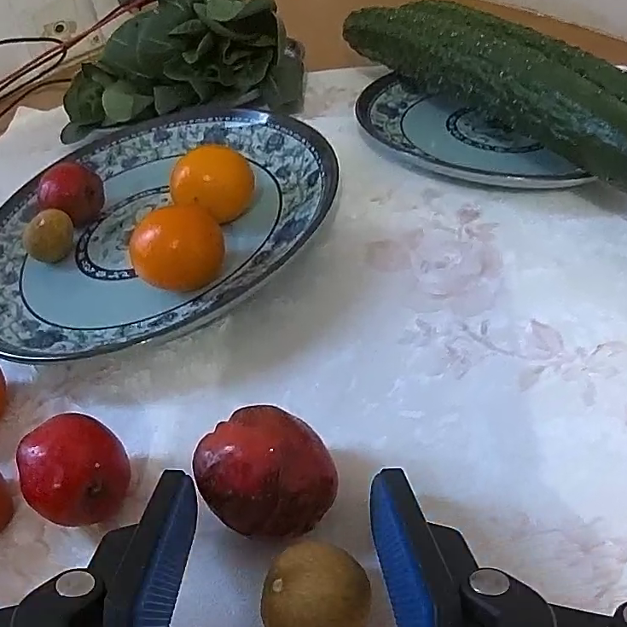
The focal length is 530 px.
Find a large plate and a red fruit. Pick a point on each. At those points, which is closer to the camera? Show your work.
Large plate: at (26, 309), depth ≈ 20.1 cm
Red fruit: at (264, 470), depth ≈ 11.2 cm
Comparison: 11.2 < 20.1
Closer: red fruit
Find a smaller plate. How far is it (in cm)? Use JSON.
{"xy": [444, 139], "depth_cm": 23.6}
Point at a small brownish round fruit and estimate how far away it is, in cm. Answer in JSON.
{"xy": [316, 594], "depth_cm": 9.8}
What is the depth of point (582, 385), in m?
0.140
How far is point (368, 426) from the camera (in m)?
0.146
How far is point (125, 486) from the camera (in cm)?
13.4
